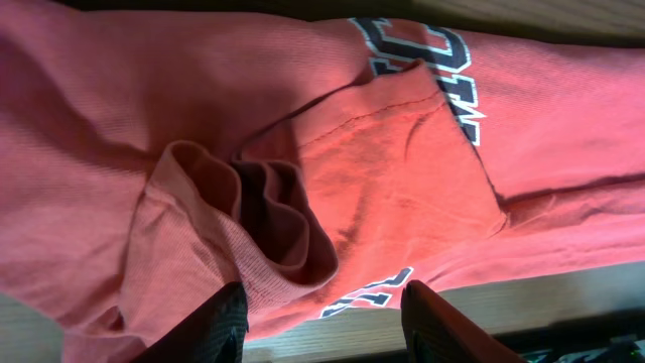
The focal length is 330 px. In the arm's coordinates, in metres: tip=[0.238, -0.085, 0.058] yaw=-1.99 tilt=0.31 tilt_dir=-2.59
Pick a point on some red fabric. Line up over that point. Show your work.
Red fabric: at (232, 116)
Spot straight below the gripper: (284, 169)
Offset right in the picture ≈ -0.019 m
Offset up in the picture ≈ 0.029 m
Picture right, in the arm's axes = (cos(yaw), sin(yaw)) = (cos(-1.99), sin(-1.99)) = (-0.407, -0.913)
Picture up, in the arm's axes = (-sin(yaw), cos(yaw)) = (0.913, -0.407)
Move = offset right × picture right + offset up × picture up = -0.019 × (-0.407, -0.913) + 0.029 × (0.913, -0.407) = (0.034, 0.006) m
Target = tip + move = (0.238, -0.085) + (0.034, 0.006) = (0.272, -0.079) m
Distance to move = √(0.034² + 0.006²) = 0.035 m
Lined up before the move (within 0.02 m)? 0.035 ≥ 0.02, so no
